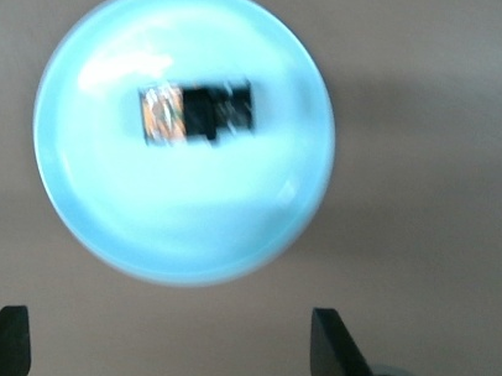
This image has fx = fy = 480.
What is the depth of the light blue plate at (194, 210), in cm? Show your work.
Actual span ≈ 18.7 cm
Edges: (34, 133), (333, 133)
Span in pixels = 333 - 34 = 299 px
Distance from the camera = focal length · actual span / span in pixels = 480 · 18.7 / 299 = 30.0 cm
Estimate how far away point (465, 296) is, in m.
0.328
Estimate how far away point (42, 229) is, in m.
0.328
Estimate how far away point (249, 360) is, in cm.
33.9
